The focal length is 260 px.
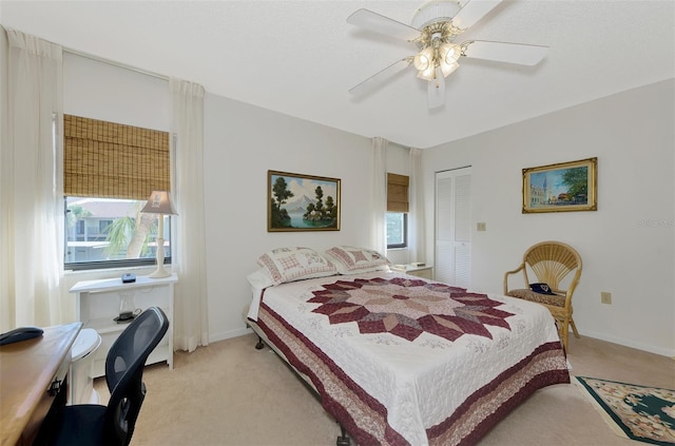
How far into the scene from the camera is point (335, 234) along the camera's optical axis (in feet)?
12.1

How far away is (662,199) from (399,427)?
11.0 feet

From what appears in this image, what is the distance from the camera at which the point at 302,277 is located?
8.85 ft

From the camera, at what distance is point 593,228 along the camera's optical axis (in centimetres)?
284

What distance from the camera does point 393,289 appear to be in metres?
2.40

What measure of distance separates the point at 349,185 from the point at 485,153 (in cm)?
202

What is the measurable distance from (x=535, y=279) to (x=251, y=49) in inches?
156

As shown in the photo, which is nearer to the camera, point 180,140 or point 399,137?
point 180,140

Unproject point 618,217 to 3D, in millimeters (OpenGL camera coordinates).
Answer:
(2921, 55, -2688)

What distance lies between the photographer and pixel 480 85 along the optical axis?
252cm

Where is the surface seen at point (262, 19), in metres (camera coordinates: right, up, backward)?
(-0.50, 1.36, -1.73)

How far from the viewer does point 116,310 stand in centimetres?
230

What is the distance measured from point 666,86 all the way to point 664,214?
3.94 feet

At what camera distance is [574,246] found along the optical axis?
2.96 metres

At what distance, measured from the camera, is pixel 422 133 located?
3840mm

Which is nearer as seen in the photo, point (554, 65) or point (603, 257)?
point (554, 65)

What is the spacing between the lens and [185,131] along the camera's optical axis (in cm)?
254

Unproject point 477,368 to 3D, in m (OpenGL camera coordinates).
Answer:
(0.72, -0.75, -1.33)

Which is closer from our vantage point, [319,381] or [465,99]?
[319,381]

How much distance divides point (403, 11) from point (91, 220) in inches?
117

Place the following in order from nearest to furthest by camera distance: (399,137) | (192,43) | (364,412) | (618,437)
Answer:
(364,412) < (618,437) < (192,43) < (399,137)

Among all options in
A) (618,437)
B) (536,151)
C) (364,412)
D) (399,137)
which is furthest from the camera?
(399,137)

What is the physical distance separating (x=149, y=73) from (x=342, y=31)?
74.1 inches
